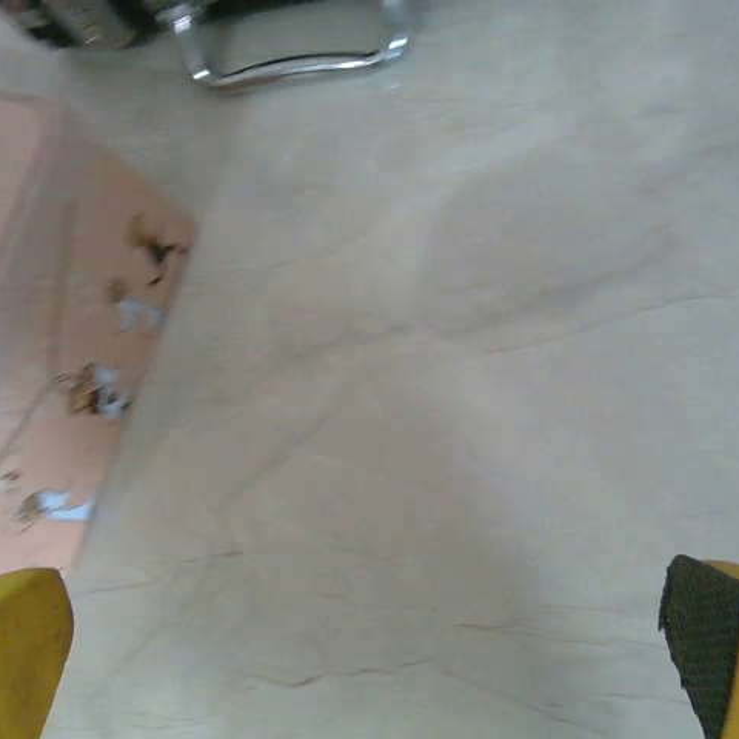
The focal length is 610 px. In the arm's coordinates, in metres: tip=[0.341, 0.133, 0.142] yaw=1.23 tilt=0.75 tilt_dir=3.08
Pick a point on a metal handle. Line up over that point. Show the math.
Metal handle: at (290, 46)
Where the gripper would land: (459, 559)
Error right in the image ≈ -0.064 m
Error up in the image ≈ 0.226 m
Image right, in the arm's axes = (cos(yaw), sin(yaw)) = (cos(1.23), sin(1.23)) = (0.334, 0.942)
Image up, in the arm's axes = (-sin(yaw), cos(yaw)) = (-0.942, 0.334)
Move = error right · image right + error up · image up = -0.064 · (0.334, 0.942) + 0.226 · (-0.942, 0.334) = (-0.234, 0.015) m
Target = tip + move = (0.341, 0.133) + (-0.234, 0.015) = (0.107, 0.148) m
Distance to move = √((-0.234)² + 0.015²) = 0.234 m
Lined up already (within 0.02 m)? 0.234 ≥ 0.02, so no
